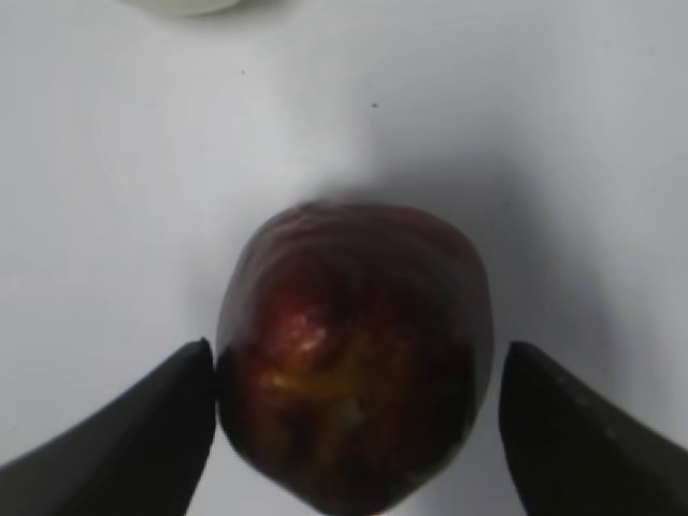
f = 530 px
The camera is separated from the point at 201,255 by 6.8 inches.
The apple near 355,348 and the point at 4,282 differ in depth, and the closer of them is the apple near 355,348.
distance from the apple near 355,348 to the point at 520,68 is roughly 4.1 inches
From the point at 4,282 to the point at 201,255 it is 2.7 inches.
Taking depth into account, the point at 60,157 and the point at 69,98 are 0.7 inches apart.
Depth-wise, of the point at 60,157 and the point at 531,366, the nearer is the point at 531,366.
